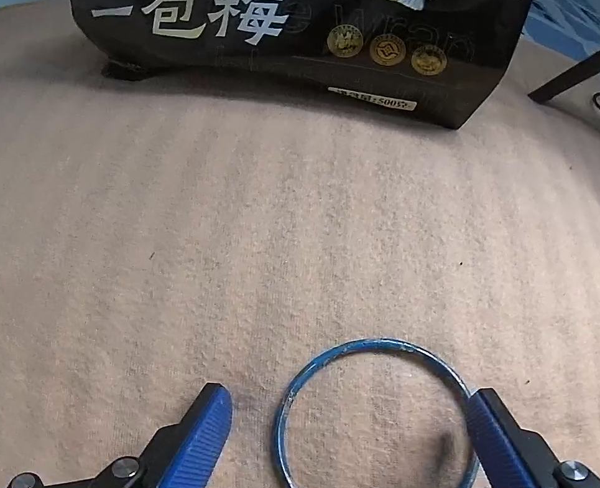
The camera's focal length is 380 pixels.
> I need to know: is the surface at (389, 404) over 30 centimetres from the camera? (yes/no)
no
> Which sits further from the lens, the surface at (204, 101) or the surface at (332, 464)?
the surface at (204, 101)
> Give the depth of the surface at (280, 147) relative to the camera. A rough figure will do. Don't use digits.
seventeen centimetres
